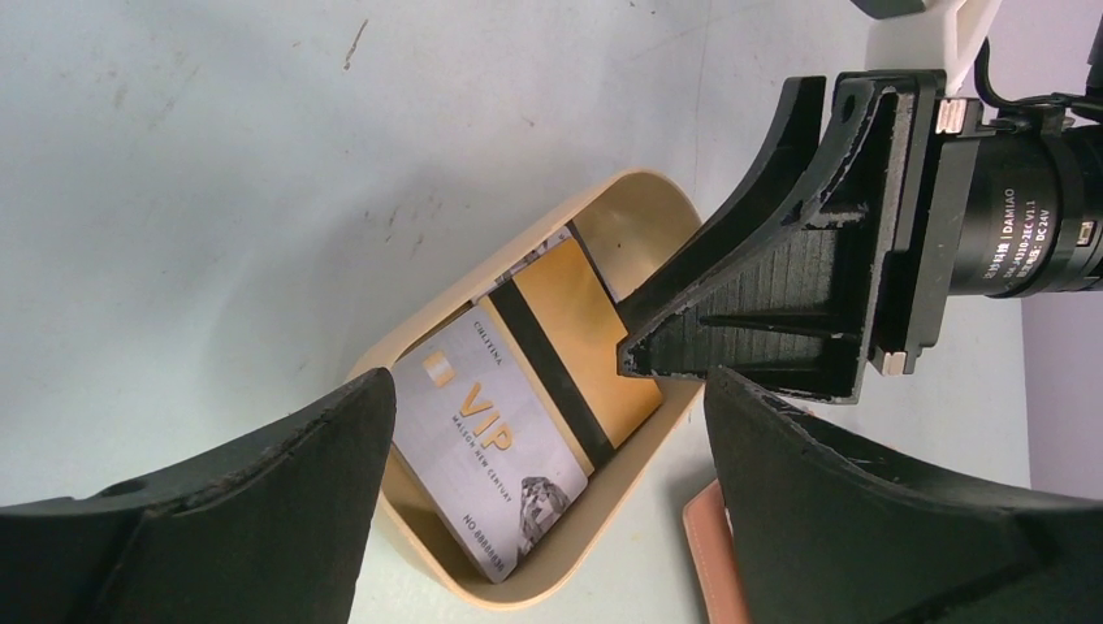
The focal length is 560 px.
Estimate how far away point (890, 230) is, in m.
0.16
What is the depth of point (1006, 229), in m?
0.17
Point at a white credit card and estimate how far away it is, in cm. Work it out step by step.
Pixel: (484, 449)
Endpoints: (423, 486), (543, 407)
Span in pixels = sqrt((543 - 423)^2 + (486 - 407)^2) = 144 px
Actual span: about 5.4 cm
Depth = focal length * actual span / span in pixels = 560 * 5.4 / 144 = 21.0 cm
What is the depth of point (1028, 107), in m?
0.18
